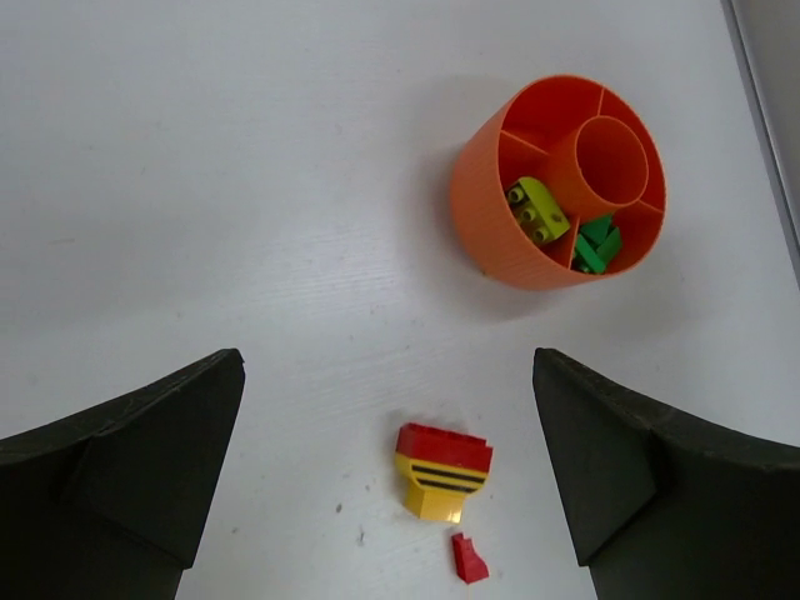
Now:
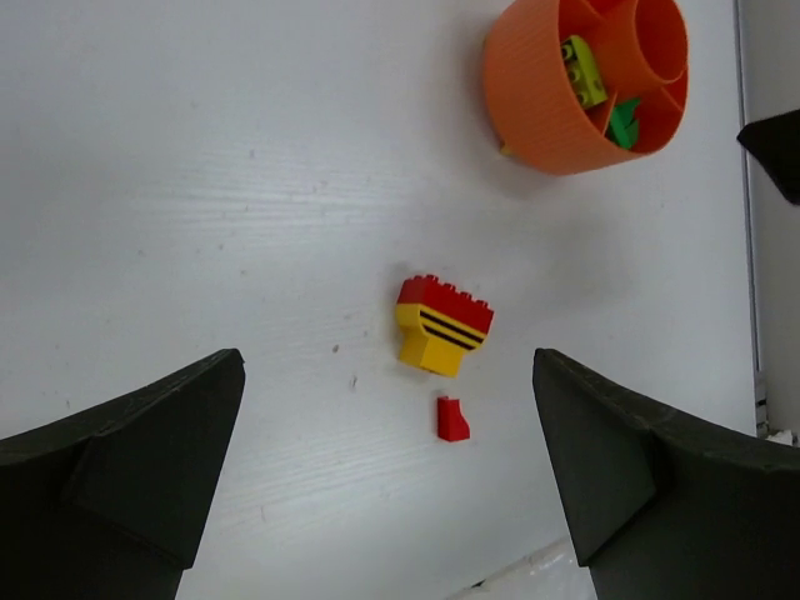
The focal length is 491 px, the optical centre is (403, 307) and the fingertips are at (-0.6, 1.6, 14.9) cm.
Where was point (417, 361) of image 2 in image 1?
[418, 514]
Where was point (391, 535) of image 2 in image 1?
out of view
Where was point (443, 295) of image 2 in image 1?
[435, 443]
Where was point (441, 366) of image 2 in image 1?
[443, 515]
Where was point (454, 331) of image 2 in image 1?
[451, 478]
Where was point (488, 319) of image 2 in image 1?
[487, 457]
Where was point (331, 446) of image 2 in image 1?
out of view
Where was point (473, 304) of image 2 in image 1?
[469, 445]
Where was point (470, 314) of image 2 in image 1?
[467, 456]
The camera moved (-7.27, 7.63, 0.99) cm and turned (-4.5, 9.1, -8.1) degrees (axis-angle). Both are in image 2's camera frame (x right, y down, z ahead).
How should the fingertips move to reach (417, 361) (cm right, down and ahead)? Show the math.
Match in image 1: (418, 514)
Lens distortion: small
With the camera's turn undone = (418, 514) rotated by (4.5, -9.1, 8.1) degrees = (314, 467)
Disparity in y = 467 - 361 = 106 px
Pixels from centre = 467 - 307 = 160 px
Depth = (focal length * move down - pixels from centre * move ahead) / disparity = (491 * 7.63 - 160 * 0.99) / 106 = (3746.33 - 158.4) / 106 = 3587.93 / 106 = 33.8 cm
Right of the camera = (x - centre x) * depth / focal length = (417 - 403) * 33.8 / 491 = 1.0 cm
Down from the camera = (y - centre y) * depth / focal length = (361 - 307) * 33.8 / 491 = 3.7 cm
Offset = (right, down, depth) - fingertips = (1.0, 3.7, 33.8) - (-0.6, 1.6, 14.9) = (1.6, 2.1, 18.9) cm
Between the fingers? no
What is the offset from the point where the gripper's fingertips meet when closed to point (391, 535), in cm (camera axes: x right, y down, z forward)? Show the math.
Match in image 1: out of view, so can't triangulate
Depth ≈ 35.5 cm
Right of the camera ≈ -0.9 cm
Down from the camera ≈ 16.7 cm
Offset = (right, down, depth) - fingertips = (-0.9, 16.7, 35.5) - (-0.6, 1.6, 14.9) = (-0.3, 15.1, 20.6) cm
Between the fingers? no
